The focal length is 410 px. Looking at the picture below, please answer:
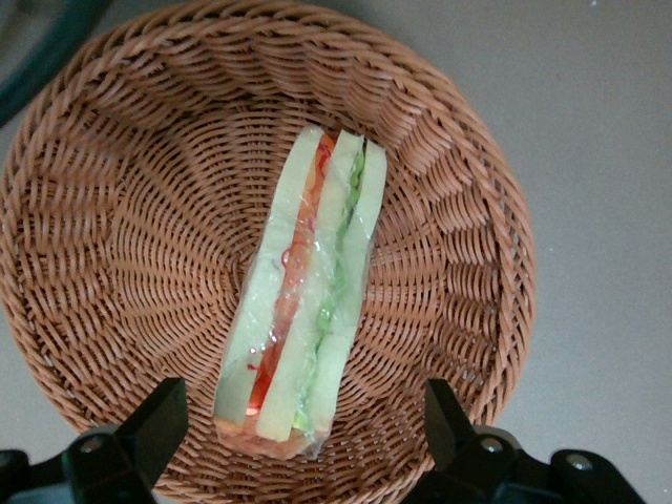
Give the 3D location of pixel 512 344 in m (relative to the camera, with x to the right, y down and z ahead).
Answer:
(0.089, 0.045, 0.207)

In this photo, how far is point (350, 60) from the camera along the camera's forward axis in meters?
0.188

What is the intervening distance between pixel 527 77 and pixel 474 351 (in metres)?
0.156

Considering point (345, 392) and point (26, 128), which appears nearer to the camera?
point (26, 128)

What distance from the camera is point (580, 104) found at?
0.228 metres

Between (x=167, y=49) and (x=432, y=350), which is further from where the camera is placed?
(x=432, y=350)

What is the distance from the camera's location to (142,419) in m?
0.118

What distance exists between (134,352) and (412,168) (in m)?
0.221

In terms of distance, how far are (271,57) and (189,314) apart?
16.6cm

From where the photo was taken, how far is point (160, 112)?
23.0 cm

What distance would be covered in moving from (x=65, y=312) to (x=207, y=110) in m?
0.152

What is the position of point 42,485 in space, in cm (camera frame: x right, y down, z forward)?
(-7.1, 5.4, 9.7)

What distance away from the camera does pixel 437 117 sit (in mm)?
186

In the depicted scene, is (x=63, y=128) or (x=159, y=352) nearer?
(x=63, y=128)

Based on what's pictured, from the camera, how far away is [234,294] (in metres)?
0.262

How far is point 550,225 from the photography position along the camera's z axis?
0.806 feet

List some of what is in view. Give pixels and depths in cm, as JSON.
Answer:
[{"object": "round reddish-brown woven basket", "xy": [135, 209], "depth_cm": 25.6}, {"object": "triangular white-bread sandwich", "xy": [305, 300], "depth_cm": 16.5}]

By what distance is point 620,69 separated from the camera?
0.221 metres
